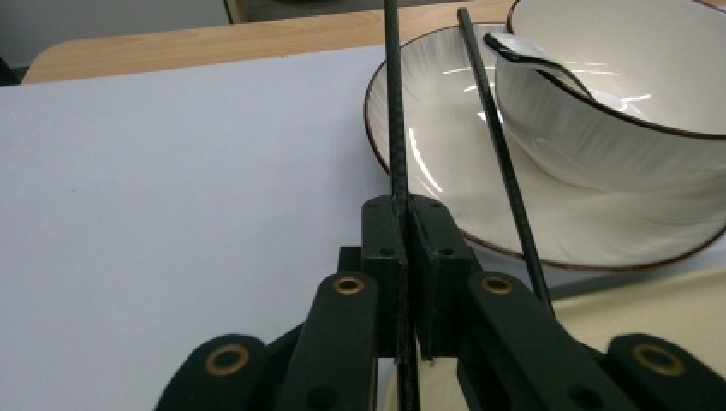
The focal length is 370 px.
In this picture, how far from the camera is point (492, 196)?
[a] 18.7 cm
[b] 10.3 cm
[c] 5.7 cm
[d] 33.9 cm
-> [a]
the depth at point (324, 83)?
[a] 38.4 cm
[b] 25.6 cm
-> [b]
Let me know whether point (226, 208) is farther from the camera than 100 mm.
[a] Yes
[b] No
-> [a]
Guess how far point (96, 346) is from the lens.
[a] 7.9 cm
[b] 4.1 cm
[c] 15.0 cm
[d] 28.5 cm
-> [c]
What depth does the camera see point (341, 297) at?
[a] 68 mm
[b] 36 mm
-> [a]
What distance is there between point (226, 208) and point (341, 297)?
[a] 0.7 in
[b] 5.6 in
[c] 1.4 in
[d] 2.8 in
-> [b]
